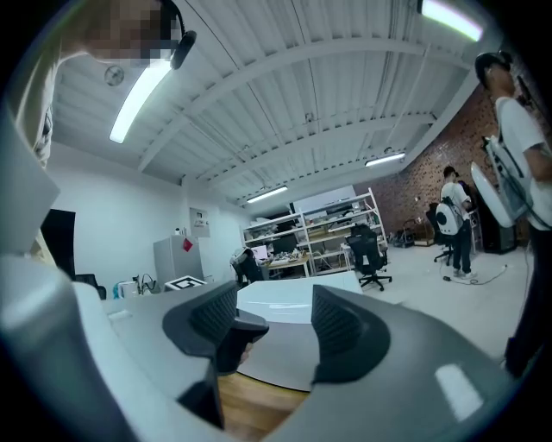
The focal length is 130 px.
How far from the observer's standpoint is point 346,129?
8.810 ft

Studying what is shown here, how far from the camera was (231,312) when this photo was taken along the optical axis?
0.092 meters

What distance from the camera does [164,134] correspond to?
164.0 cm

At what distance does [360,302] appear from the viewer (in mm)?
62

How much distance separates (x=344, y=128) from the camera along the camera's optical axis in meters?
2.694

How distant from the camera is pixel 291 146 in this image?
9.961 feet

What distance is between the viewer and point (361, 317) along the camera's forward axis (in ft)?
0.175

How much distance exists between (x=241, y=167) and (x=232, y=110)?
1.524m

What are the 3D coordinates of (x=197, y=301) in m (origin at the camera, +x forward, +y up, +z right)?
(0.065, -0.056, -0.048)

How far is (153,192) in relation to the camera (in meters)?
2.311

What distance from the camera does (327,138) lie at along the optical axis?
281.8 cm

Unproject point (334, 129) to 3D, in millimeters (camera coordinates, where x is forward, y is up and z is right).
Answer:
(2764, 2086, 1485)

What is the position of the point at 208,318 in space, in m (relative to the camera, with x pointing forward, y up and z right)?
(0.068, -0.072, -0.045)
